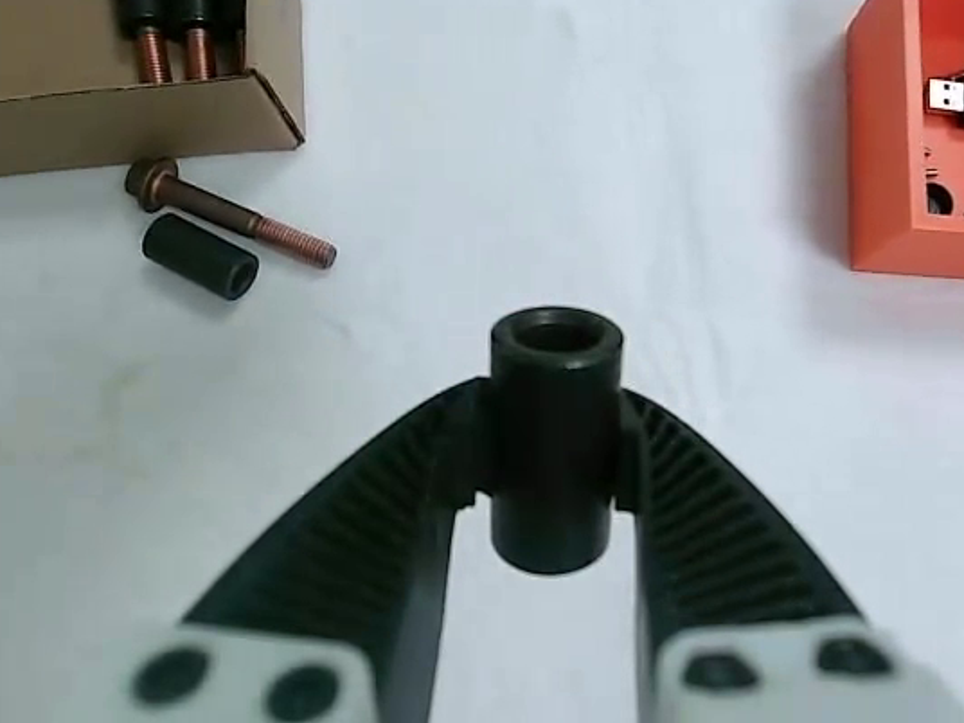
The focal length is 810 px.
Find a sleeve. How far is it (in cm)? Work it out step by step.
Pixel: (554, 491)
Edges: (552, 575), (561, 307)
Apparent size = √((561 − 552)² + (575 − 307)²) = 268 px
True size ≈ 4.6 cm
Distance from the camera = focal length × true size ÷ apparent size = 810 × 4.6 ÷ 268 = 13.9 cm
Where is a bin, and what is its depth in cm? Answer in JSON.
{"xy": [887, 132], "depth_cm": 27.5}
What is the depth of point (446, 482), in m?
0.116
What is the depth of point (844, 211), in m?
0.304
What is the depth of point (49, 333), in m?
0.284
